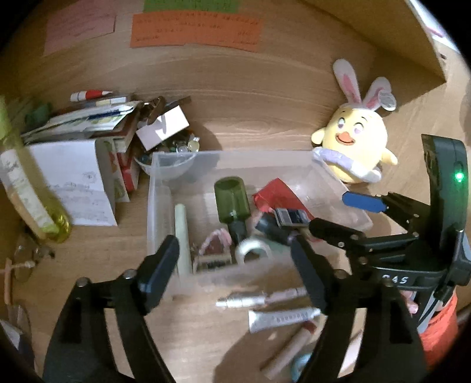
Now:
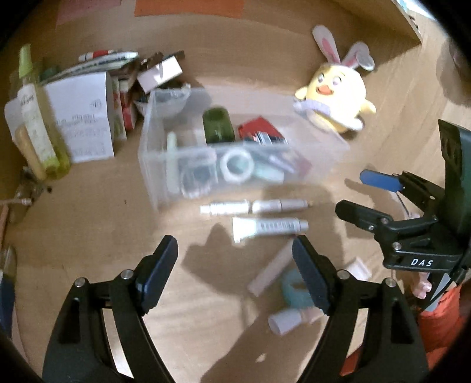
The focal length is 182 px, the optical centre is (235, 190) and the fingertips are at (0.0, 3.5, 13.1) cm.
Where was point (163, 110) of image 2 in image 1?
[168, 173]
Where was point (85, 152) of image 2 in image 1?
[85, 217]
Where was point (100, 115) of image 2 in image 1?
[95, 188]
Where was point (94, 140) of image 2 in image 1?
[93, 208]
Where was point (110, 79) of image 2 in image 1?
[102, 143]
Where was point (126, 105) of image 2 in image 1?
[125, 166]
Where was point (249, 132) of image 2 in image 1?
[266, 200]
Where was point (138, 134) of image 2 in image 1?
[143, 196]
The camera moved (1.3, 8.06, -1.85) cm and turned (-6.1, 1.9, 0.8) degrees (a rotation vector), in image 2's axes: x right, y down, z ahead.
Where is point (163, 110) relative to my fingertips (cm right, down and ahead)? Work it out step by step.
Match in image 1: (168, 173)
Lens distortion: too large to triangulate
Depth by eye ≈ 25.1 cm
Right of the camera ≈ -11.4 cm
Down from the camera ≈ -12.7 cm
From the fingertips = (right, down, depth) - fingertips = (-11.4, -12.7, 25.1) - (0.0, 3.5, 13.1) = (-11.4, -16.2, 12.0) cm
Between the fingers? no
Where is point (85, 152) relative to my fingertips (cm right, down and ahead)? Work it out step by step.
Match in image 1: (85, 217)
Lens distortion: too large to triangulate
Depth by eye ≈ 20.7 cm
Right of the camera ≈ -23.4 cm
Down from the camera ≈ -6.0 cm
From the fingertips = (right, down, depth) - fingertips = (-23.4, -6.0, 20.7) - (0.0, 3.5, 13.1) = (-23.4, -9.5, 7.6) cm
Between the fingers? no
